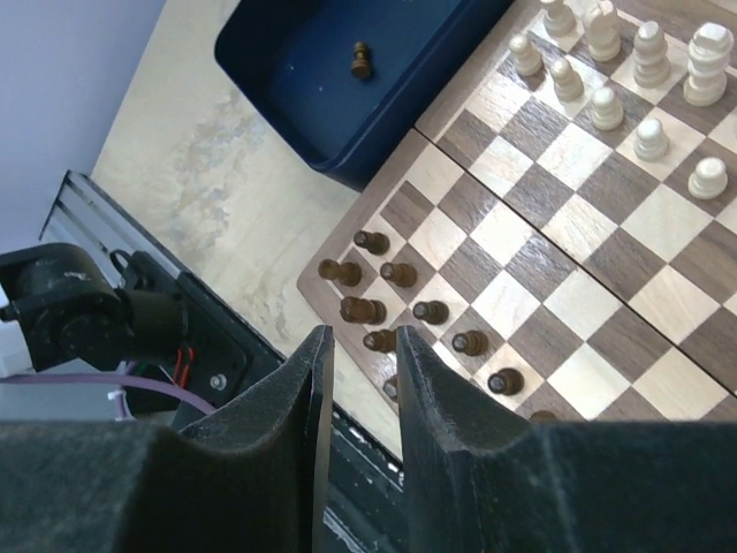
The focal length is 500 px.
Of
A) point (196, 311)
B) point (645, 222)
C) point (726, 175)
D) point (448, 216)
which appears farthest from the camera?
point (196, 311)

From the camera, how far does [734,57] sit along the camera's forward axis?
24.8 cm

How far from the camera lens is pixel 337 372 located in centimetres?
37.6

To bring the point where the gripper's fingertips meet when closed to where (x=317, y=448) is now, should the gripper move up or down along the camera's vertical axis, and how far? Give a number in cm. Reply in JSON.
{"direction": "down", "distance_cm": 1.9}

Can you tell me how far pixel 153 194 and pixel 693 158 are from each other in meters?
0.48

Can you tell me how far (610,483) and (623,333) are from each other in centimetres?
25.4

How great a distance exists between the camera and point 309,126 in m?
0.42

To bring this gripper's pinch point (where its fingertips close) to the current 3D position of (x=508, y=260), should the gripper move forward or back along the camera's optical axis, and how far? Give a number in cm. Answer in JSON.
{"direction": "forward", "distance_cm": 14.4}

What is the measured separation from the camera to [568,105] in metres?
0.29

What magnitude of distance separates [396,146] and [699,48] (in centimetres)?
18.1

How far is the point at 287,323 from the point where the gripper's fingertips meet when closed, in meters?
0.27

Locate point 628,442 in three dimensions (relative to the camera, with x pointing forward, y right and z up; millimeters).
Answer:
(33, 18, -11)

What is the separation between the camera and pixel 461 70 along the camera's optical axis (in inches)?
12.86

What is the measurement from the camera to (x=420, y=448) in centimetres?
8.7

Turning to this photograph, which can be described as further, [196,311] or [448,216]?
[196,311]

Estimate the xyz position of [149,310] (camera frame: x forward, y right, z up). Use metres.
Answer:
(0.418, -0.184, -0.029)

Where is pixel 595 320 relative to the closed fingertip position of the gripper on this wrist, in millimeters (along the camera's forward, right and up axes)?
(115, 122, -6)

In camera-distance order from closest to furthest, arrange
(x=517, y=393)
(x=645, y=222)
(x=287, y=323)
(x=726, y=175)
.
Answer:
(x=726, y=175) < (x=645, y=222) < (x=517, y=393) < (x=287, y=323)

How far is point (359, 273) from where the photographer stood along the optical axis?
13.63 inches

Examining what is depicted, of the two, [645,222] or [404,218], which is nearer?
[645,222]

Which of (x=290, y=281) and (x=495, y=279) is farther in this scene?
(x=290, y=281)

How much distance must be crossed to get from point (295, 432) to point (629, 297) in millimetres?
232

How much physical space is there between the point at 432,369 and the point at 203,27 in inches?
20.97

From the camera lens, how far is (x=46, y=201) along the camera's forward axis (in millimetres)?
615

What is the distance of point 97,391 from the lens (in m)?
0.52

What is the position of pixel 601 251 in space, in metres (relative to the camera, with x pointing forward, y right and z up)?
(0.268, 0.125, 0.013)

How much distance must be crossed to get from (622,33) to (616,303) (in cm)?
15.1
